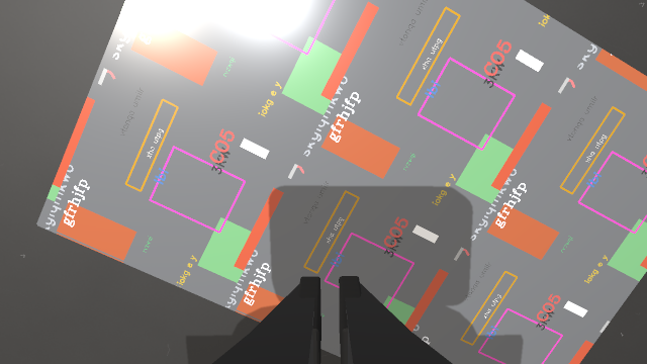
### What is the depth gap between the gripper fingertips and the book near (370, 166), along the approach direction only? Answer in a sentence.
The approach depth from the fingertips to the book near (370, 166) is about 4.6cm.

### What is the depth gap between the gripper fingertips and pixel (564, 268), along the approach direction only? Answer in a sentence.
The approach depth from the fingertips to pixel (564, 268) is about 4.9cm.

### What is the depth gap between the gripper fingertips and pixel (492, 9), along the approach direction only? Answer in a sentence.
The approach depth from the fingertips to pixel (492, 9) is about 5.0cm.

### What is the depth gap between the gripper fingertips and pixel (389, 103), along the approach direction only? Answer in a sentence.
The approach depth from the fingertips to pixel (389, 103) is about 4.7cm.

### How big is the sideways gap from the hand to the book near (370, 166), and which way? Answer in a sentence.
Measured left/right from the fingertips, the book near (370, 166) sits 1.6cm to the right.

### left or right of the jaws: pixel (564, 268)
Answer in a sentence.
Compared with the jaws, pixel (564, 268) is off to the right.

